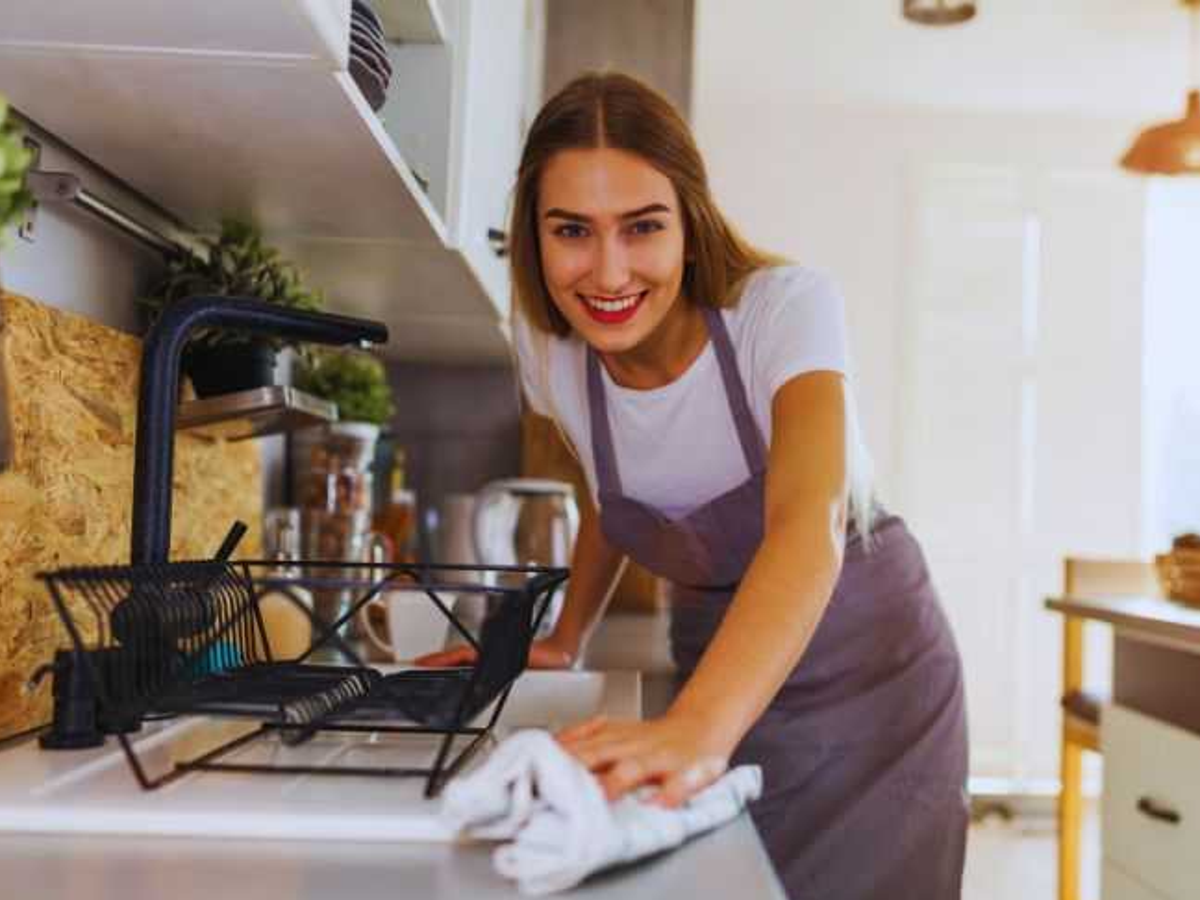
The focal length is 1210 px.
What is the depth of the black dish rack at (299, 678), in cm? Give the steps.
Opposite edges: (37, 576), (563, 583)
Physical span ≈ 29.9 cm
Span in pixels = sqrt((563 - 37)^2 + (583 - 576)^2) = 526 px
Distance = focal length * physical span / span in pixels = 1210 * 29.9 / 526 = 68.8 cm
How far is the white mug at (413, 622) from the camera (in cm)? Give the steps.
Opposite edges: (360, 626), (451, 626)
Physical span ≈ 9.9 cm
Span in pixels = 451 - 360 = 91 px
Distance = focal length * physical span / span in pixels = 1210 * 9.9 / 91 = 131.6 cm
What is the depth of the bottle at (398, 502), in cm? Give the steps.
Opposite edges: (396, 444), (395, 562)
Physical span ≈ 21.2 cm
Span in pixels = sqrt((396 - 395)^2 + (562 - 444)^2) = 118 px
Distance = focal length * physical span / span in pixels = 1210 * 21.2 / 118 = 217.4 cm
